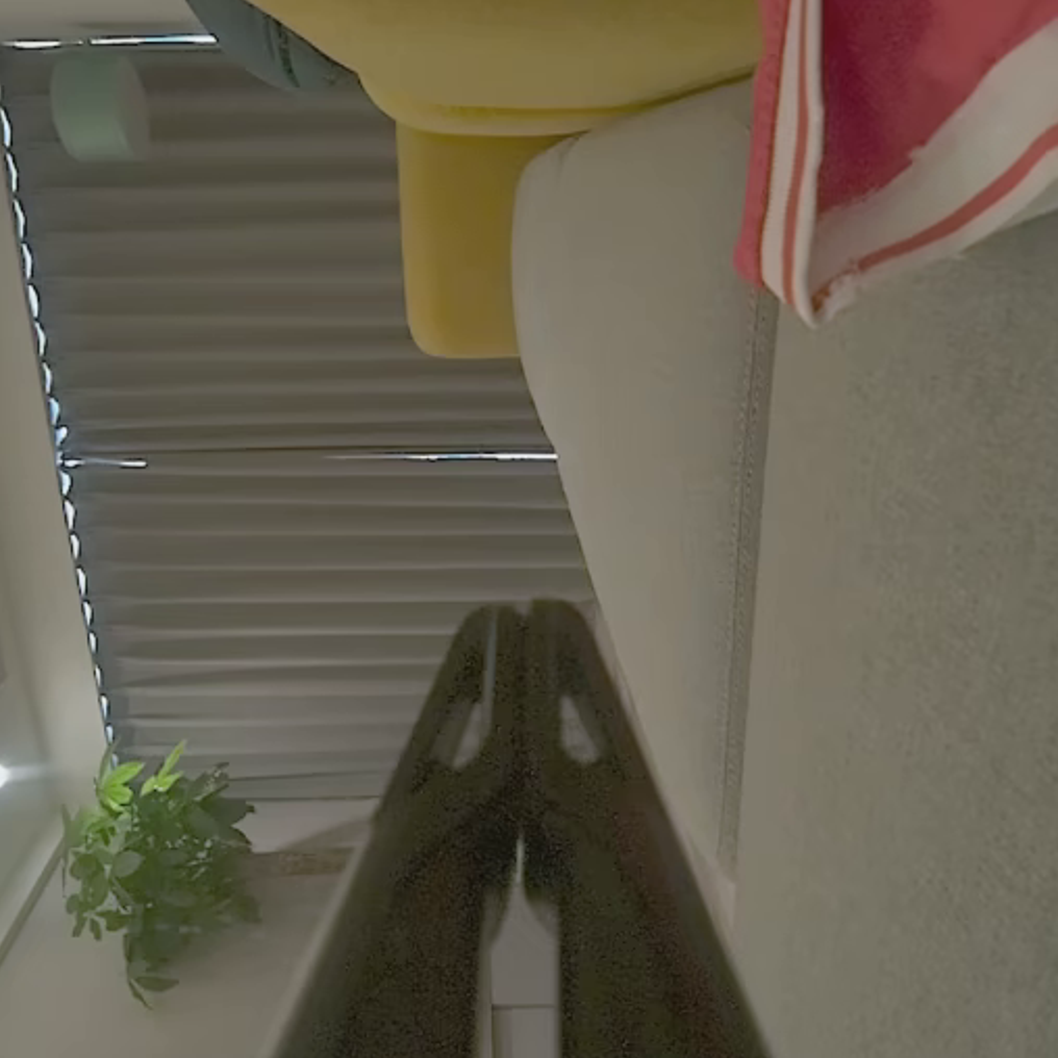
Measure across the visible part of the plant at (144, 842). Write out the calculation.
Physical size ≈ 73.4 cm
Edge pixels: (97, 783), (213, 930)
Apparent size = √((213 − 97)² + (930 − 783)²) = 187 px
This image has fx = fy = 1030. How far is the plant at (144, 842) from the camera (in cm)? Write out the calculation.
Depth = focal length × physical size ÷ apparent size = 1030 × 73.4 ÷ 187 = 404.3 cm
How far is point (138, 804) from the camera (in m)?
3.89
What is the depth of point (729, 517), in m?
0.64
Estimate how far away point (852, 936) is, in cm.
31.1
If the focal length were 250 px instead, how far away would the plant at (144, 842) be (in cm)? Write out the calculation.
Depth = focal length × physical size ÷ apparent size = 250 × 73.4 ÷ 187 = 98.1 cm
